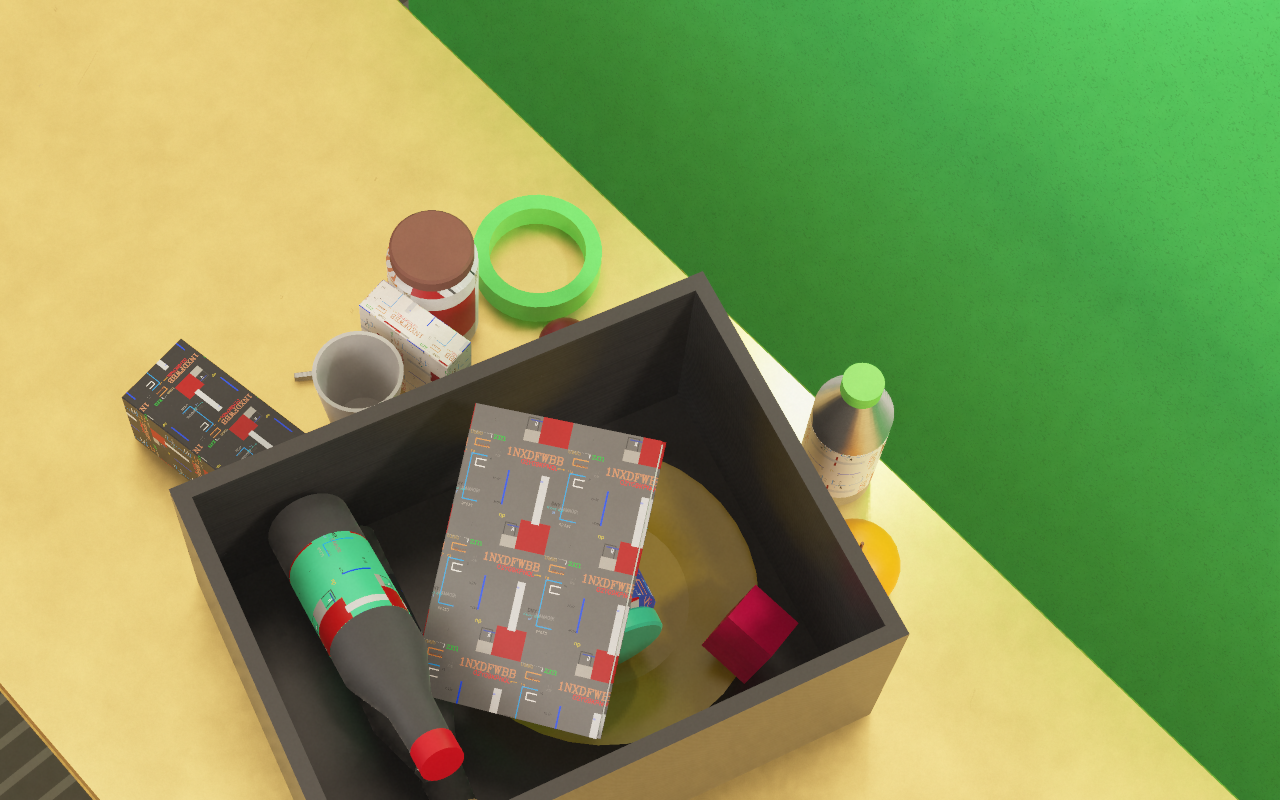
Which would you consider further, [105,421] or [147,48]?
[147,48]

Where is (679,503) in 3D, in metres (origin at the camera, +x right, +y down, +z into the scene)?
(0.029, 0.077, 1.670)

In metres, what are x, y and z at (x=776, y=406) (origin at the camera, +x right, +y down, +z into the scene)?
(0.094, 0.004, 1.553)

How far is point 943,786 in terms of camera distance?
1.619 metres

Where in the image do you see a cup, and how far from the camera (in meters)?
[356,373], 1.691 meters

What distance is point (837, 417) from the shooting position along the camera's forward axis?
1.605 metres

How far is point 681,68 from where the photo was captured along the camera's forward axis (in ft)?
7.175

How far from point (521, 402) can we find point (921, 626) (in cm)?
34.2

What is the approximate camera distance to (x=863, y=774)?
63.74 inches

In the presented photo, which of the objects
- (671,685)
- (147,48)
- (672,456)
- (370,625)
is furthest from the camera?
(147,48)

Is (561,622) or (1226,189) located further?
(1226,189)

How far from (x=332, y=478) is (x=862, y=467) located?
1.263 feet

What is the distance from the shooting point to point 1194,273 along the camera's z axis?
174.8 centimetres

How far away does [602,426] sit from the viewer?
1.723 metres

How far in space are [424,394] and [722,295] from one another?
943mm

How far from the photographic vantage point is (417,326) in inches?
64.87

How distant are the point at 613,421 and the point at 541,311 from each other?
0.104 meters

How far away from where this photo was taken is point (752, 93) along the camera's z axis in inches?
83.05

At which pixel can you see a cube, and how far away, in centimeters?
[750,634], 157.0 centimeters
